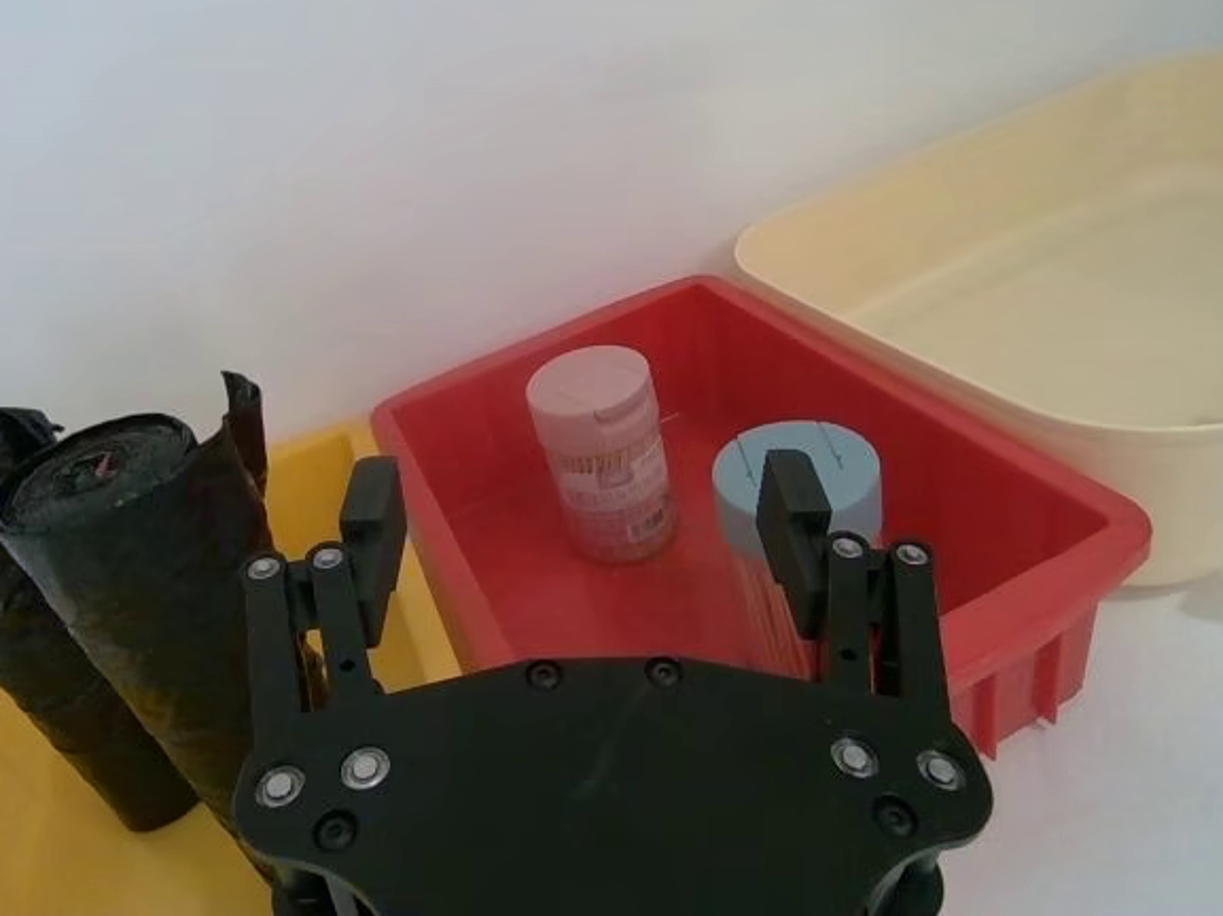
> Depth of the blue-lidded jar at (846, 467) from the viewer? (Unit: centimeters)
26.5 cm
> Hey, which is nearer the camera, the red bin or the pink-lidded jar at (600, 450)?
the red bin
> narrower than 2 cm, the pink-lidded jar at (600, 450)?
no
